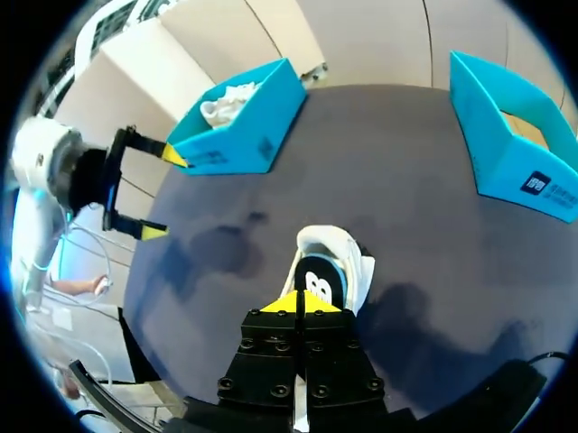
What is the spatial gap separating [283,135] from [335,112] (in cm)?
13.9

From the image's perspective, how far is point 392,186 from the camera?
27.8 centimetres

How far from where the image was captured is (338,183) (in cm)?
31.7

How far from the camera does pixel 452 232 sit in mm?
214

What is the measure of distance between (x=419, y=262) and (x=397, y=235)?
5.0 cm

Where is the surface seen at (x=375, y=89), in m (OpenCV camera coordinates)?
(0.193, -0.348, 0.385)

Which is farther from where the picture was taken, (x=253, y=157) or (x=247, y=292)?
(x=253, y=157)

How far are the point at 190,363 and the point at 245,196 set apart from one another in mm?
410

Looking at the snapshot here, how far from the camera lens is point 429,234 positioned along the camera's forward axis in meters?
0.23

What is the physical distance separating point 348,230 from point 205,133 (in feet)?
1.02

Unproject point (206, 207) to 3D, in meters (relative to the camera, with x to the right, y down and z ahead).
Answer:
(-0.238, -0.038, 0.433)

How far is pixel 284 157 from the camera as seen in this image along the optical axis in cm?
39.1

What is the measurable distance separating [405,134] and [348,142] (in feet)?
0.39

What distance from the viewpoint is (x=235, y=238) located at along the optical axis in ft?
1.17

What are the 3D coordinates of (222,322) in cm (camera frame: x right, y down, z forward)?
(-14.6, 18.6, 29.5)

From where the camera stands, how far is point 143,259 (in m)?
0.50

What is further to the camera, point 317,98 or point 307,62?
point 307,62

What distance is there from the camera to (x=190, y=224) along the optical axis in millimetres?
436

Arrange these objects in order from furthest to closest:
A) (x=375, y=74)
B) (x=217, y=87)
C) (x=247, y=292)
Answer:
(x=375, y=74) → (x=217, y=87) → (x=247, y=292)

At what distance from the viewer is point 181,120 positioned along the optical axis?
47.5 centimetres

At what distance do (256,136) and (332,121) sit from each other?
178 mm

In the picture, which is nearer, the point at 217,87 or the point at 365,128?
the point at 365,128

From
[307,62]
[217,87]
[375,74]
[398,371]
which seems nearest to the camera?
[398,371]
